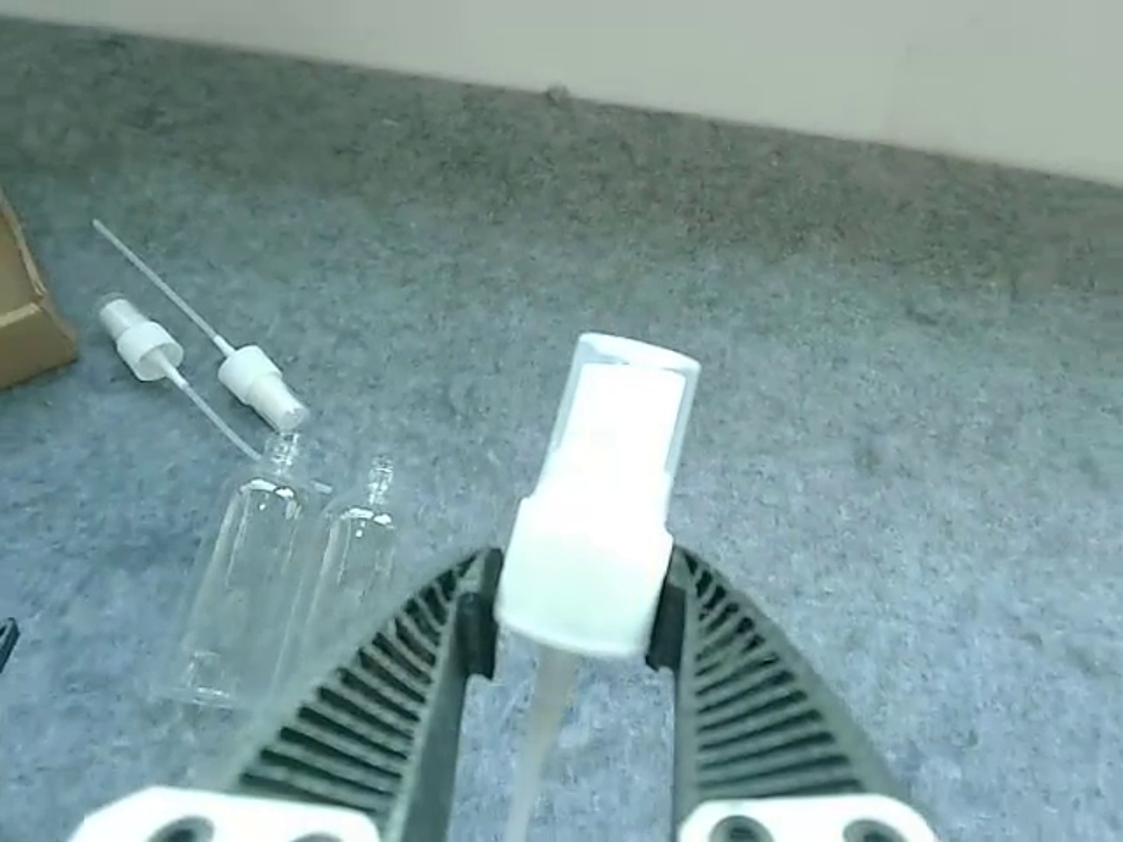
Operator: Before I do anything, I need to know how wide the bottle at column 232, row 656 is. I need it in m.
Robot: Approximately 0.045 meters
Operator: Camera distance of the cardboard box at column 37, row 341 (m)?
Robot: Approximately 0.347 meters
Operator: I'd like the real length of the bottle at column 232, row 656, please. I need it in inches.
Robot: Approximately 4.7 inches
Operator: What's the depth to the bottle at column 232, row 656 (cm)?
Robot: Approximately 32.0 centimeters
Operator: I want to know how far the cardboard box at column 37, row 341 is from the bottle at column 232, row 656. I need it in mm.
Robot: Approximately 165 millimeters
